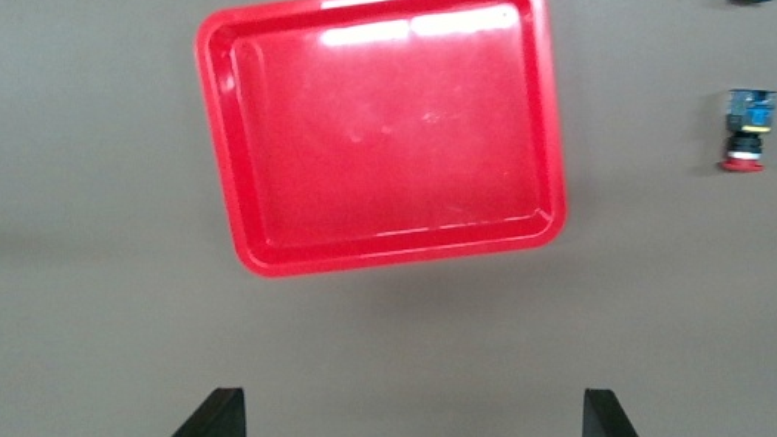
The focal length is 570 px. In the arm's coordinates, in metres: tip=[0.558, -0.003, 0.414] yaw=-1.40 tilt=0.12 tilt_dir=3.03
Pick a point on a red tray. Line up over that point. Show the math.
Red tray: at (381, 120)
Going straight down, the gripper lands at: (455, 163)
Error right in the image ≈ -0.072 m
Error up in the image ≈ 0.043 m
Image right, in the arm's axes = (cos(yaw), sin(yaw)) = (cos(-1.40), sin(-1.40)) = (0.170, -0.985)
Image up, in the arm's axes = (-sin(yaw), cos(yaw)) = (0.985, 0.170)
Move = error right · image right + error up · image up = -0.072 · (0.170, -0.985) + 0.043 · (0.985, 0.170) = (0.030, 0.078) m
Target = tip + move = (0.558, -0.003) + (0.030, 0.078) = (0.588, 0.075) m
Length of the move = √(0.030² + 0.078²) = 0.084 m
Lined up to begin with (within 0.02 m)? 0.084 ≥ 0.02, so no
